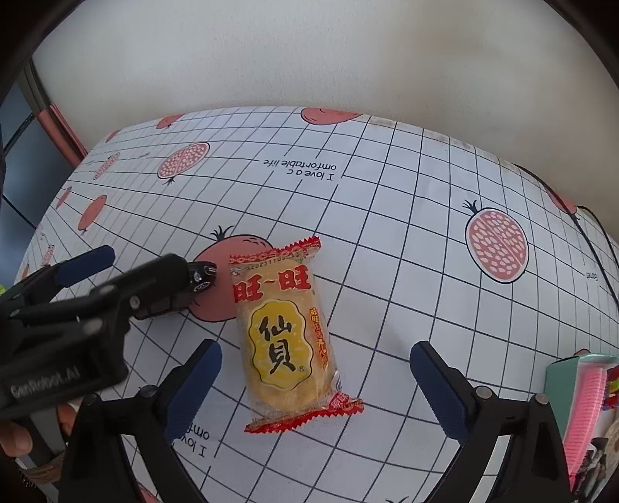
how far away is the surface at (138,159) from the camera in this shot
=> 25.6 cm.
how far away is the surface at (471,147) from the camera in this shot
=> 18.5 cm.
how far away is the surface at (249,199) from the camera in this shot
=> 17.9 cm.
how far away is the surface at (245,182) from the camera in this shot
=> 18.8 cm.
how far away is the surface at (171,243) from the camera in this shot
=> 17.1 cm.
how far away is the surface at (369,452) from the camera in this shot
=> 9.8 cm.
